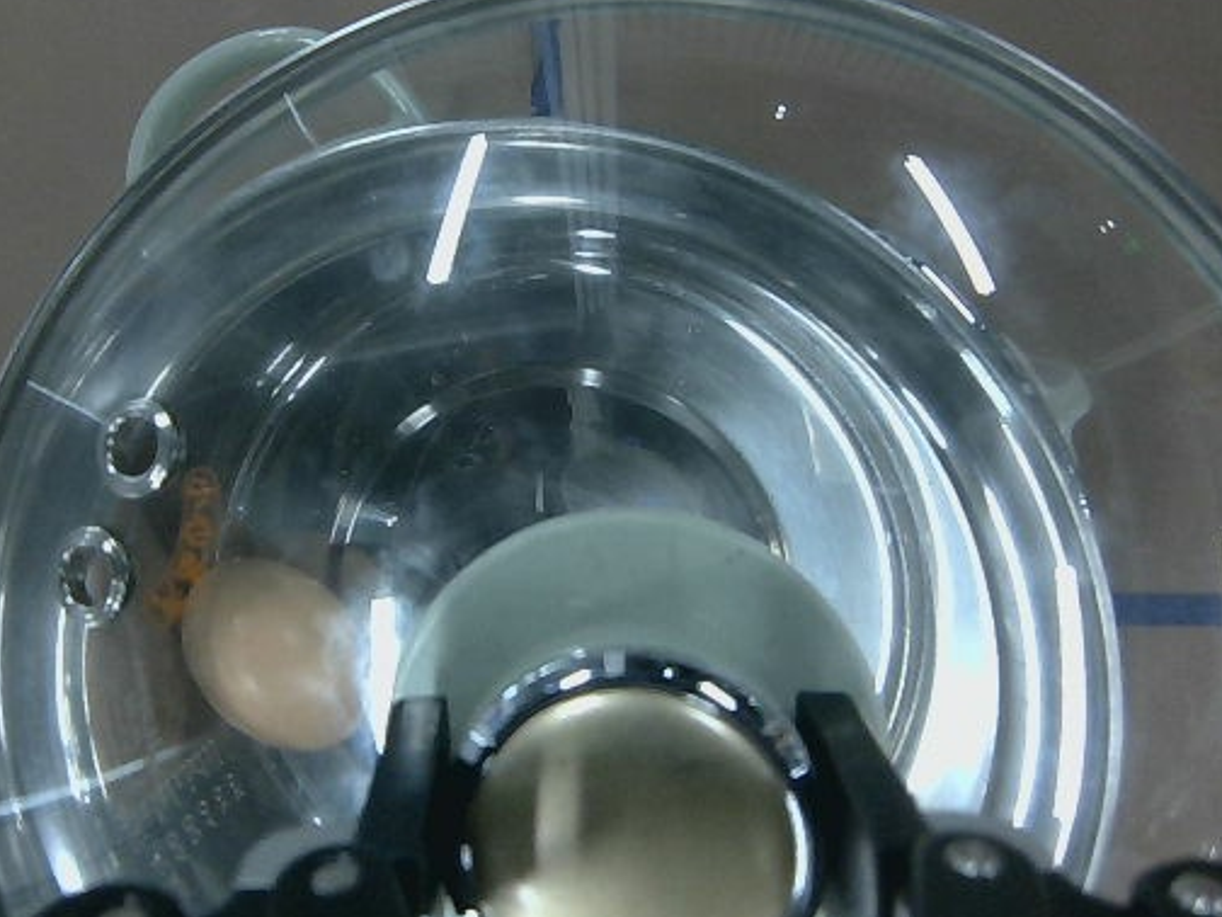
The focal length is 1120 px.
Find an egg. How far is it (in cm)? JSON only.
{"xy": [270, 644], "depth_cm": 24.9}
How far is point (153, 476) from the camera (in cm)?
22.3
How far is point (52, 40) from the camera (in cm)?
38.3
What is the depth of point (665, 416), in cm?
27.6
